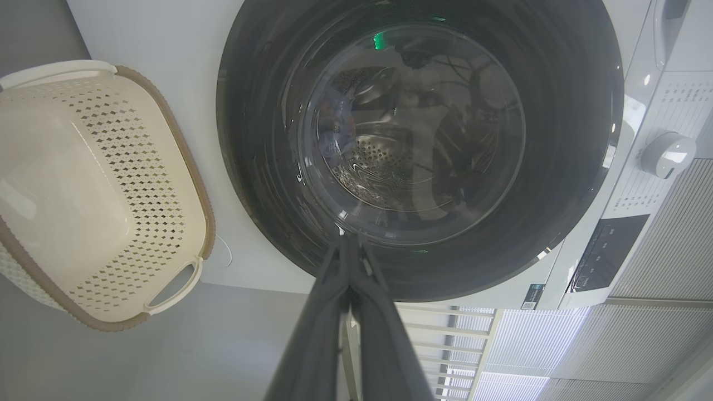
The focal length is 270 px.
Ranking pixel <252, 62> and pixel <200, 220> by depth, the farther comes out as pixel <200, 220>.
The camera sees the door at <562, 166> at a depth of 29.6 centimeters.
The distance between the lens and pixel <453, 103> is 31.9 centimeters.
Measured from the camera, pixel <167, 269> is 38.4 centimeters away.
